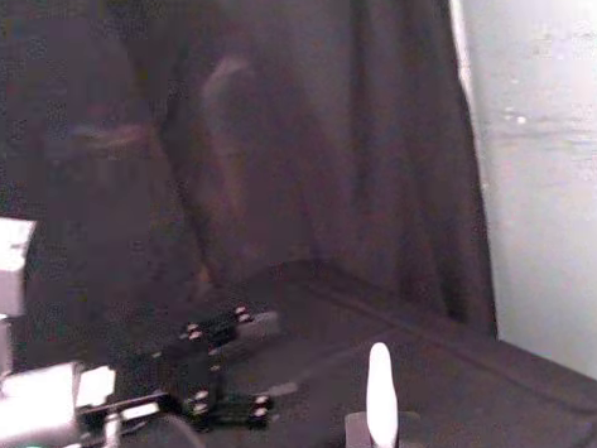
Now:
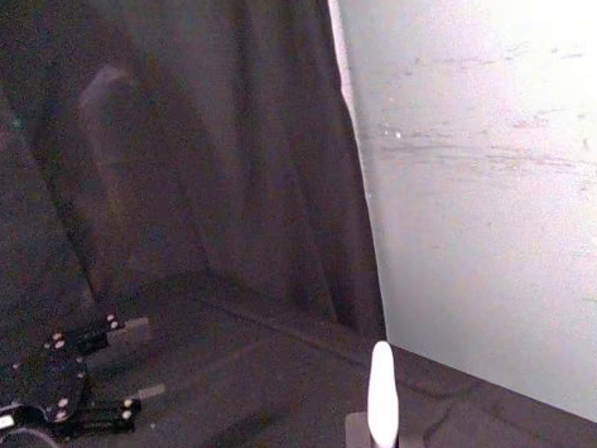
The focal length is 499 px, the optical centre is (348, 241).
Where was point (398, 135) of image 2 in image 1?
[521, 120]
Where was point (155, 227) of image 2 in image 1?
[269, 216]
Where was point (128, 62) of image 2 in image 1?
[246, 53]
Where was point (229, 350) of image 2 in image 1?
[347, 343]
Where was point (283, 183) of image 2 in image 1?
[395, 172]
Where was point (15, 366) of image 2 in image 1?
[157, 355]
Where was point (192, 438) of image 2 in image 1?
[317, 434]
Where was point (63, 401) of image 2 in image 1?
[202, 394]
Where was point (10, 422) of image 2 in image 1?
[154, 409]
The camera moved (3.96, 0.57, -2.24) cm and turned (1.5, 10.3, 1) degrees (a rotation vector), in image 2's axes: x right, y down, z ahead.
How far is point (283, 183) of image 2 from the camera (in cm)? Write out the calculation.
Same point in image 1: (395, 172)
Lens distortion: small
Corrected for the turn = (395, 172) rotated by (-1.5, -10.3, -1) degrees = (304, 185)
Parallax in x = 304 - 283 = 21 px
Pixels from centre = 304 - 348 = -44 px
Depth = (focal length × move right - pixels from centre × move ahead) / parallax = (499 × 3.96 - (-44) × (-2.24)) / 21 = (1976.04 - 98.56) / 21 = 1877.48 / 21 = 89.4 cm
